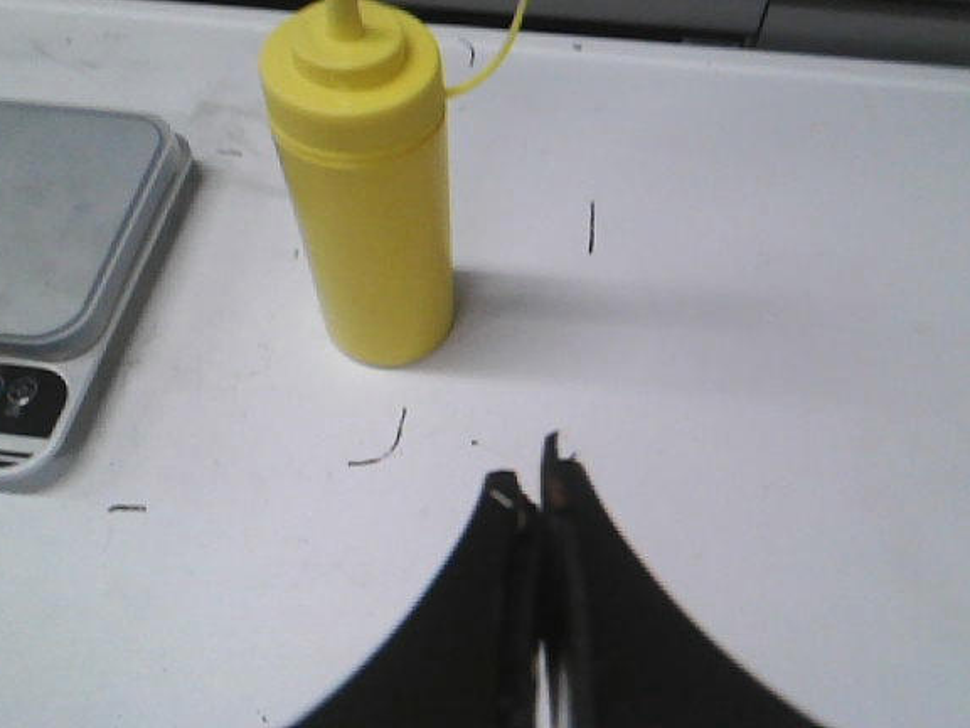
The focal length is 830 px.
How far should you strafe to line up with the scale located at (86, 184)? Round it. Spell it out.
Answer: left twenty-two centimetres
By how much should the gripper move forward to bring its tips level with the scale located at (86, 184)? Round it. Spell it out.
Answer: thirty centimetres
